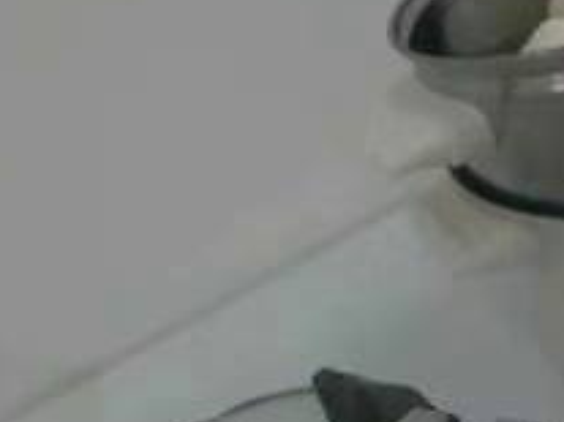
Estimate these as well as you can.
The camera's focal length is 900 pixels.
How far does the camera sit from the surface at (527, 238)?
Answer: 0.424 m
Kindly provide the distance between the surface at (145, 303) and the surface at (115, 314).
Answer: 0.028 m
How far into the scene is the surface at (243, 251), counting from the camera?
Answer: 0.775 m
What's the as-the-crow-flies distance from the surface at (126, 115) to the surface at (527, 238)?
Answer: 0.384 m
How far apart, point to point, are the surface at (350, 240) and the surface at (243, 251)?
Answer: 0.088 m
